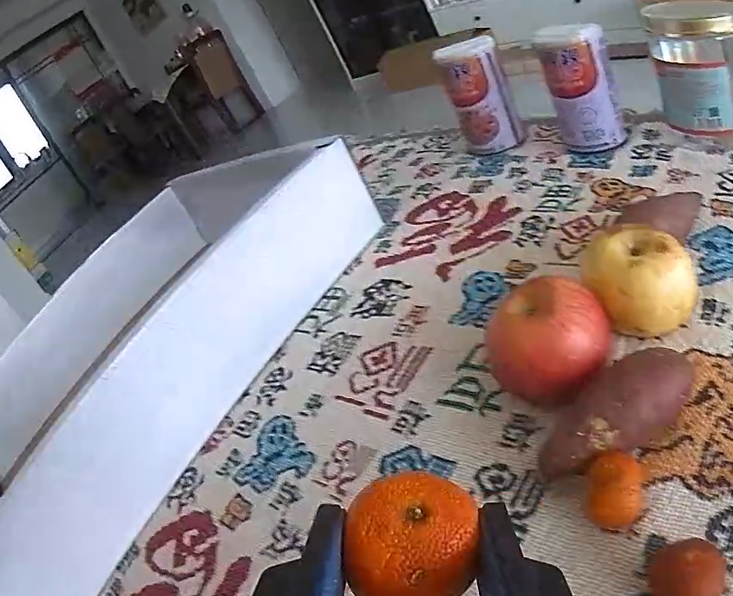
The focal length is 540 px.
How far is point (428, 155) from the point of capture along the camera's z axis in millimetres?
620

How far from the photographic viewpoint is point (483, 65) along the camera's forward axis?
48.8 centimetres

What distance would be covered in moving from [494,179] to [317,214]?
0.18m

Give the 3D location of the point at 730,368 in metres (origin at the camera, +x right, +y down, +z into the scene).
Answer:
(0.190, 0.030, 0.231)

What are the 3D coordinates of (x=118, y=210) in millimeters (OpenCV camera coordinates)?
(-2095, -800, 4164)

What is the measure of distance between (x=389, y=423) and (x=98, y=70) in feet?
19.83

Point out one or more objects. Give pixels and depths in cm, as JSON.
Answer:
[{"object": "mandarin", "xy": [411, 544], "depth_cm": 9.8}]

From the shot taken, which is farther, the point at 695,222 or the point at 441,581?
the point at 695,222

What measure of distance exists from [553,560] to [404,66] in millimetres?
3047

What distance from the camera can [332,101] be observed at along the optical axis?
357.3 cm

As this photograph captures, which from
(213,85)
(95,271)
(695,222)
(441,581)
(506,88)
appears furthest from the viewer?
(213,85)

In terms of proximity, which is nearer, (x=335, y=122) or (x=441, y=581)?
(x=441, y=581)

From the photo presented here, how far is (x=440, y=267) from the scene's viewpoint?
417 mm

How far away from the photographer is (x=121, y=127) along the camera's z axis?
443.7cm

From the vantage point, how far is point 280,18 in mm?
4168

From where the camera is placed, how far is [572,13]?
237.0cm

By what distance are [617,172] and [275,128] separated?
11.624 feet

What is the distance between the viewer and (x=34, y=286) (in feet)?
9.80
